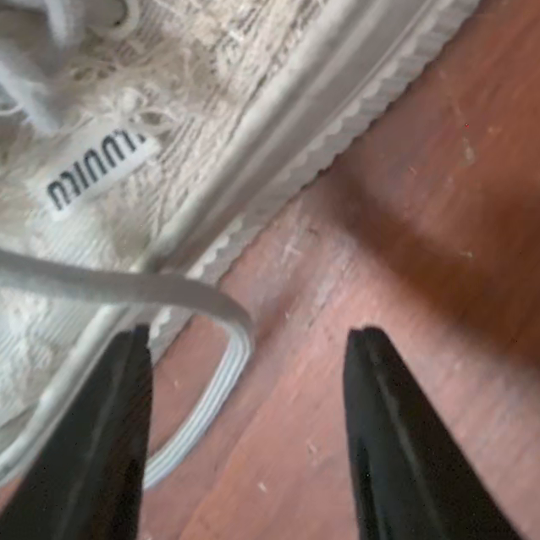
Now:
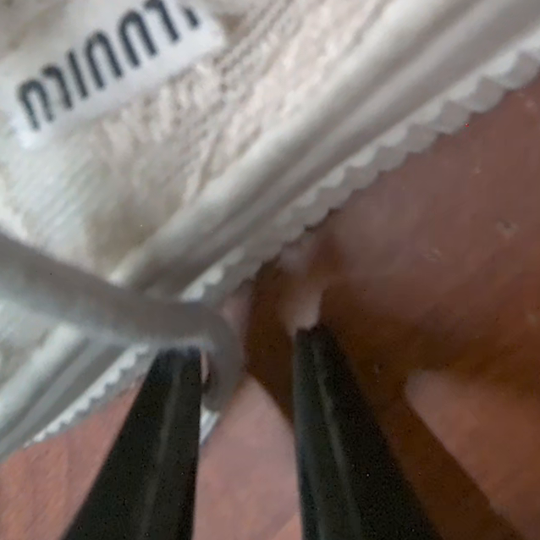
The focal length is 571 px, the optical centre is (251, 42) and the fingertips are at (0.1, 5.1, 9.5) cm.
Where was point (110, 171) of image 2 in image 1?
[106, 227]
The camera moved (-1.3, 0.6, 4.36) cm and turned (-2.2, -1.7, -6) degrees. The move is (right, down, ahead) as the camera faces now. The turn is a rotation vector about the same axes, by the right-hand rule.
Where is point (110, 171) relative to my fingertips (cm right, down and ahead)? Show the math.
Match in image 1: (106, 227)
Lens distortion: small, but non-square pixels can throw off triangulation
Depth by eye ≈ 7.7 cm
Right of the camera = (x - centre x) · depth / focal length = (110 - 251) · 7.7 / 571 = -1.9 cm
Down from the camera = (y - centre y) · depth / focal length = (171 - 42) · 7.7 / 571 = 1.7 cm
Offset = (right, down, depth) - fingertips = (-1.9, 1.7, 7.7) - (0.1, 5.1, 9.5) = (-2.0, -3.4, -1.8) cm
Between the fingers? no
